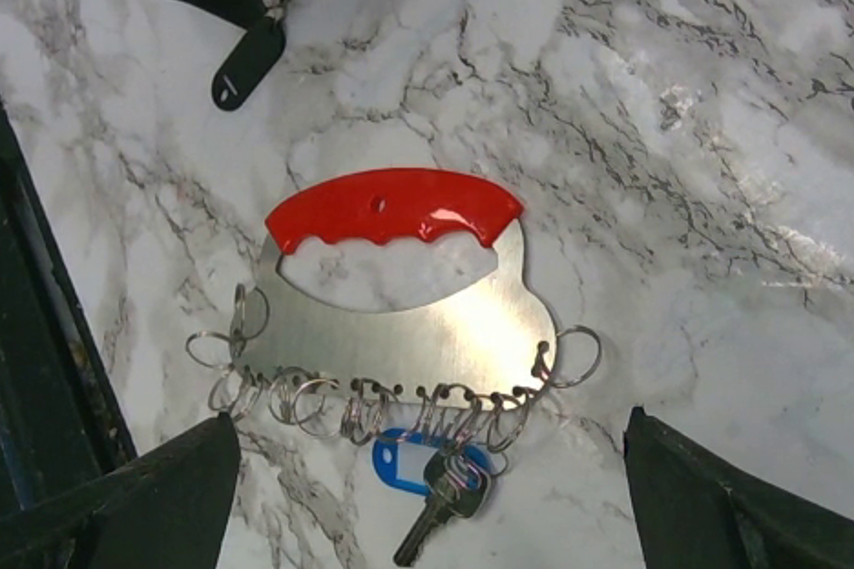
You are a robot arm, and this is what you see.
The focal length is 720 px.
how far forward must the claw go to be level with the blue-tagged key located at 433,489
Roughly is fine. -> 4 centimetres
